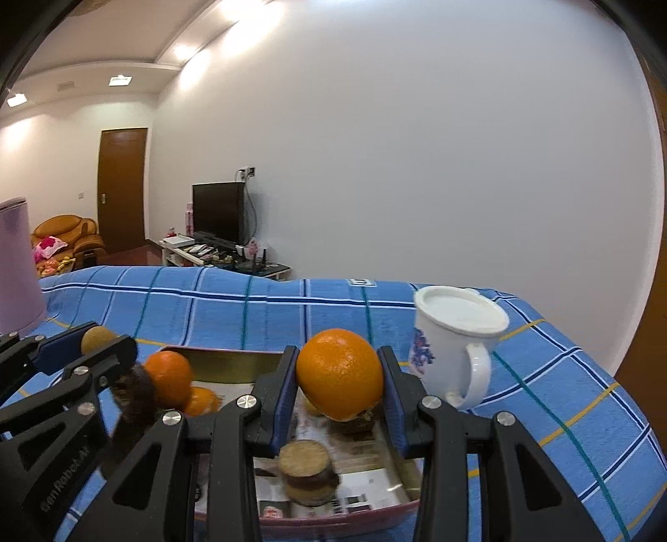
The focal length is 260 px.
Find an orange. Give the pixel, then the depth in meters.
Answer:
(339, 372), 0.091 meters

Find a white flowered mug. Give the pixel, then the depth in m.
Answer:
[455, 346], 0.199 m

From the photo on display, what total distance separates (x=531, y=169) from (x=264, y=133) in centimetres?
161.8

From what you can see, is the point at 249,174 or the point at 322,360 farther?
the point at 249,174

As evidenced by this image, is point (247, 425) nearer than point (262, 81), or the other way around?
point (247, 425)

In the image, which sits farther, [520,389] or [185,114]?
[185,114]

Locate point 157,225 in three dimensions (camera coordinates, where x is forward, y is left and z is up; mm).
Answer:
(3060, 2680, 931)

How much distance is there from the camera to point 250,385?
0.749 feet

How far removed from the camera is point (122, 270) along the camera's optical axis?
31.8cm

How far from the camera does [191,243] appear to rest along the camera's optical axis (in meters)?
1.969

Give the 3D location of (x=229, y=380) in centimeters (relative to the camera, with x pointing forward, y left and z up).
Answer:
(22.4, 10.6, -9.1)

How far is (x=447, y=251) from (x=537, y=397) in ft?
3.154

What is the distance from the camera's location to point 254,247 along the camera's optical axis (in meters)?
1.625

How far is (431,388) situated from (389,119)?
4.056 feet

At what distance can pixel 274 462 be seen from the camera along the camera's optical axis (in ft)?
0.512

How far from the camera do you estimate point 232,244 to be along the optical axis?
1.717m

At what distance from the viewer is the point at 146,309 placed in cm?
28.5

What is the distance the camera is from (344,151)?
4.017 ft

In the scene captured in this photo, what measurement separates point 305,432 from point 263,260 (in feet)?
4.730
